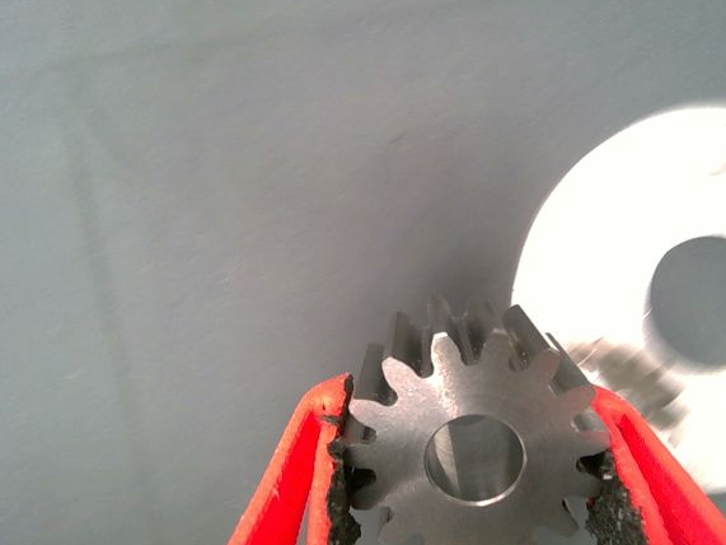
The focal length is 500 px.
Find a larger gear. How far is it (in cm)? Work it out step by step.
Location: (473, 411)
Opposite edges: (350, 424), (601, 450)
Size in the image = sqrt((601 - 350)^2 + (450 - 424)^2) = 252 px
Physical size ≈ 4.0 cm
Distance = focal length * physical size / size in the image = 500 * 4.0 / 252 = 7.9 cm
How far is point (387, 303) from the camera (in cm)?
18.8
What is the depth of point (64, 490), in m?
0.193
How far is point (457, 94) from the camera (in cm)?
18.0
